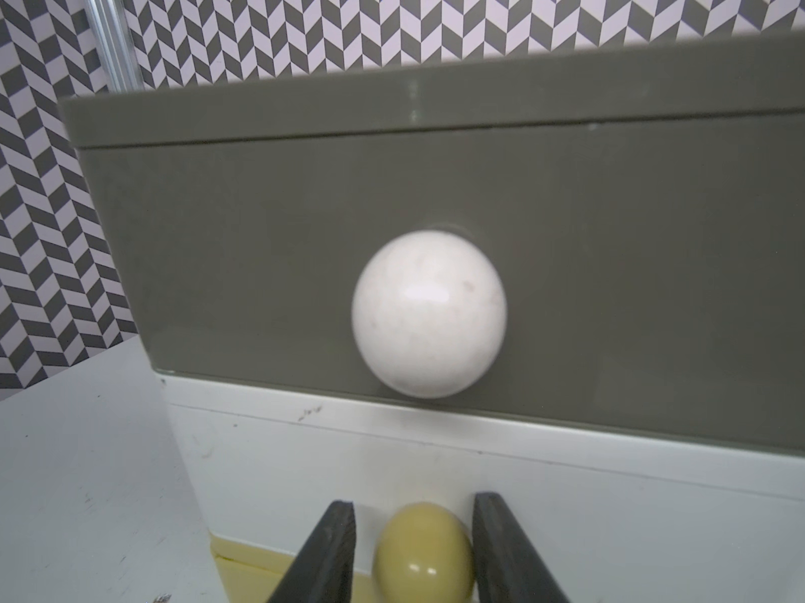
1. what correction lines the end effector up with the white knob located at (429, 296)? horizontal and vertical
Report lengths in centimeters.
right by 0.2; up by 6.5
2. Fingertips to the yellow knob located at (423, 570): how far? Report lengths in centimeters. Just the number.
1.5
